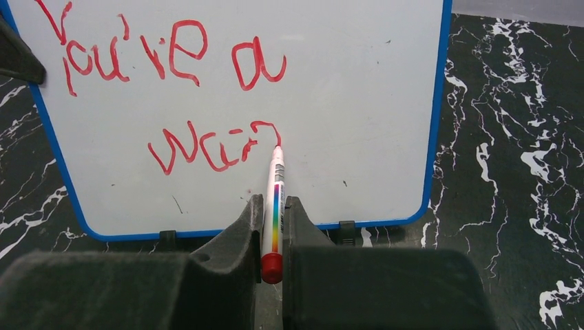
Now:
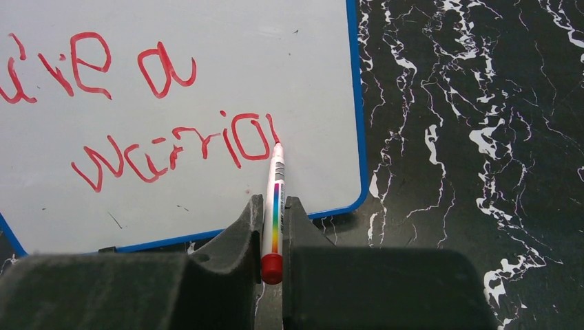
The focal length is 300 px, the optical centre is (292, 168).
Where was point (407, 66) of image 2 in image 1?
[457, 84]
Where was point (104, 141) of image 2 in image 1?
[183, 126]
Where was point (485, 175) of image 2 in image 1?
[537, 197]
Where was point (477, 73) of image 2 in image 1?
[527, 97]
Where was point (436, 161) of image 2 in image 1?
[488, 179]
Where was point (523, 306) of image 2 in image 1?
[580, 329]
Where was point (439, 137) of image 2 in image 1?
[491, 156]
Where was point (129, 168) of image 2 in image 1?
[202, 155]
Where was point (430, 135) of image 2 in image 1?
[481, 152]
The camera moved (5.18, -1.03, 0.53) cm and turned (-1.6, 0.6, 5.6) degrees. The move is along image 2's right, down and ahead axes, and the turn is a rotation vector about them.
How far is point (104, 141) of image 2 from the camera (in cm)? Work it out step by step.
Match in image 1: (183, 126)
Lens distortion: small
With the camera's turn undone = (183, 126) rotated by (1.6, -0.6, -5.6) degrees = (175, 128)
Disparity in x = 175 - 104 = 71 px
Pixels from centre = 175 - 292 = -117 px
Depth = (focal length × move right - pixels from centre × move ahead) / disparity = (300 × 5.18 - (-117) × 0.53) / 71 = (1554 - (-62.01)) / 71 = 1616.01 / 71 = 22.8 cm
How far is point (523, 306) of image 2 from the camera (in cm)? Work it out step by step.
Match in image 1: (580, 329)
Lens distortion: small
With the camera's turn undone = (580, 329) rotated by (1.6, -0.6, -5.6) degrees = (584, 289)
Disparity in x = 584 - 523 = 61 px
Pixels from centre = 584 - 292 = 292 px
Depth = (focal length × move right - pixels from centre × move ahead) / disparity = (300 × 5.18 - 292 × 0.53) / 61 = (1554 - 154.76) / 61 = 1399.24 / 61 = 22.9 cm
